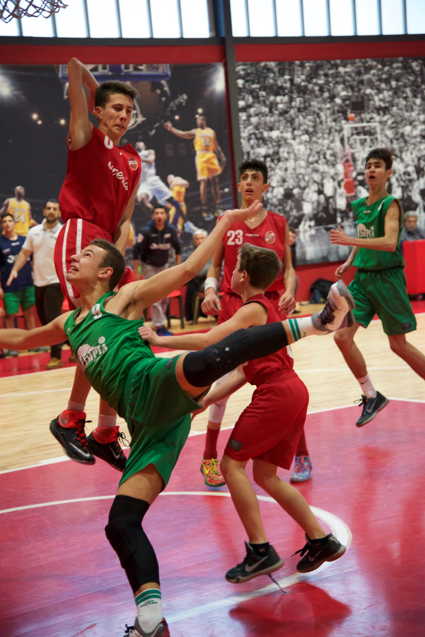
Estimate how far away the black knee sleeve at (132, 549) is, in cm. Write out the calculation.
Edges: (120, 494), (135, 592)
Physical size ≈ 40.0 cm
Apparent size = √((135 - 120)² + (592 - 494)²) = 99 px
Focal length ≈ 1500 px
Depth = focal length × physical size / apparent size = 1500 × 40.0 / 99 = 606.1 cm
